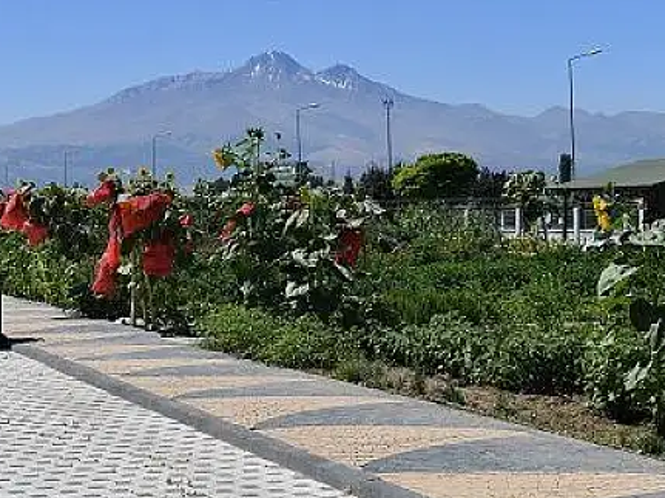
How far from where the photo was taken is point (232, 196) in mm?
17992

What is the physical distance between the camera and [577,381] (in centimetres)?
1217

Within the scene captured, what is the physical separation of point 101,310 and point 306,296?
265 inches

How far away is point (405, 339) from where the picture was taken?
46.3 feet

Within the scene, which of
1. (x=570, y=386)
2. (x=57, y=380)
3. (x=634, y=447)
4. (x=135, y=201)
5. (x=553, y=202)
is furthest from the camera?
(x=553, y=202)

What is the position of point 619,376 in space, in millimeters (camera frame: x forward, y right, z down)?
(10603, 2019, 901)

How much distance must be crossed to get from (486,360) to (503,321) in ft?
8.15

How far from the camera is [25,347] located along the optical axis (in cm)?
1764

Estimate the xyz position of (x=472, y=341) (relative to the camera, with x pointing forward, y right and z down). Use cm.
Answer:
(1326, 124, 82)

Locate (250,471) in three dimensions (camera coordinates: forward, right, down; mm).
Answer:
(9723, -533, 1447)

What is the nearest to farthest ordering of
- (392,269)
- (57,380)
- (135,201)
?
(57,380)
(135,201)
(392,269)

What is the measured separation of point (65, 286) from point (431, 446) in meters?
14.5

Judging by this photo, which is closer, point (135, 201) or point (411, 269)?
point (135, 201)

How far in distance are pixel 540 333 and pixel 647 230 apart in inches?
110

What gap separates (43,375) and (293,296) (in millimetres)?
2736

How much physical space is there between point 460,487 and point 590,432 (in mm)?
2194

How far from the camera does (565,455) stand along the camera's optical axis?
30.6 feet

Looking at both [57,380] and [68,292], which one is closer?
[57,380]

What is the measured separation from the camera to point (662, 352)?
32.9ft

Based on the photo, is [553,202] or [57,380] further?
[553,202]

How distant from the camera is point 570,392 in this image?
1219 centimetres

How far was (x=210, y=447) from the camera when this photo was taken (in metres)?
10.6

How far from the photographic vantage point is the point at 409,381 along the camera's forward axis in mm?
12986
